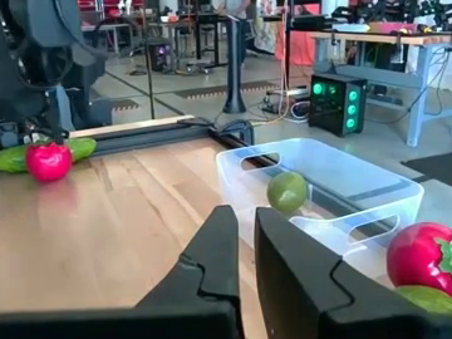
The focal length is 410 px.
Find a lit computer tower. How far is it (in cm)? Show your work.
Pixel: (337, 102)
Opposite edges: (310, 104), (363, 108)
Span in pixels = √((363 − 310)² + (108 − 104)²) = 53 px
Real span ≈ 44.5 cm
Distance = focal length × real span ÷ span in pixels = 410 × 44.5 ÷ 53 = 344.2 cm
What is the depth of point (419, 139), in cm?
327.1
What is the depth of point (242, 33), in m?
3.907
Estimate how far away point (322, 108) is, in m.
3.519
